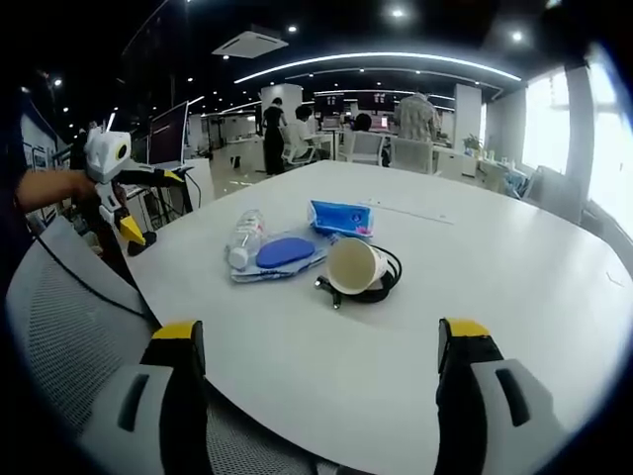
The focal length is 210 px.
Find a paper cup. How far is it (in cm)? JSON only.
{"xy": [357, 264], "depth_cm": 25.7}
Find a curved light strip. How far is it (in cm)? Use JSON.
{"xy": [350, 54], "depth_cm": 301.2}
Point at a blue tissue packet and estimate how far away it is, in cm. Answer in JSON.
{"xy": [350, 220], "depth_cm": 44.6}
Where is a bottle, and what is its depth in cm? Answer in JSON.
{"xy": [244, 242], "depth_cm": 34.3}
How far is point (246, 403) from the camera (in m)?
0.15
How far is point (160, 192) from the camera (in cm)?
130.2
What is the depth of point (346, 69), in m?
4.08
